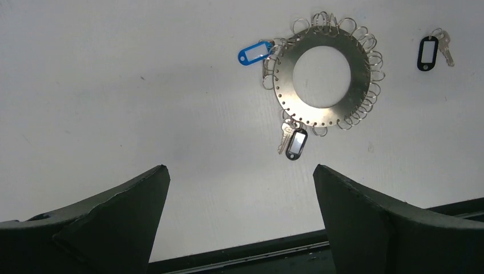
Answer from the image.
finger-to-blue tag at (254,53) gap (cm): 23.3
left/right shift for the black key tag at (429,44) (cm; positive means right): 26.0
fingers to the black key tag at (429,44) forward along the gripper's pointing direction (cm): 24.4
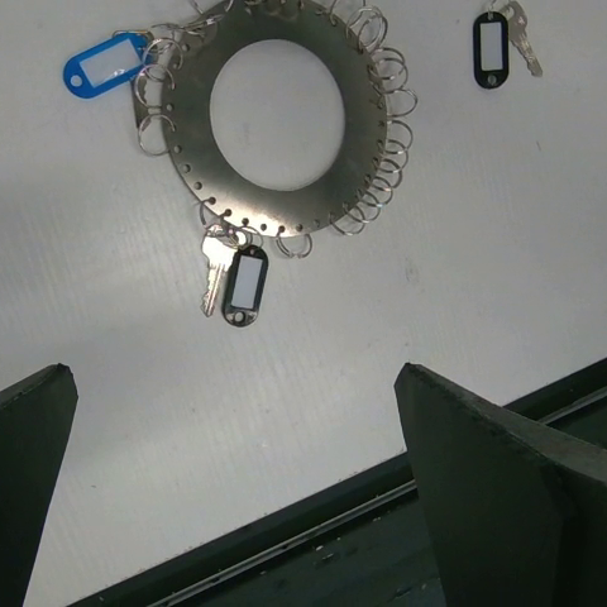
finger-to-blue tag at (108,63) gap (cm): 21.7
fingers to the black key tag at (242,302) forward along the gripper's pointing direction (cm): 13.0
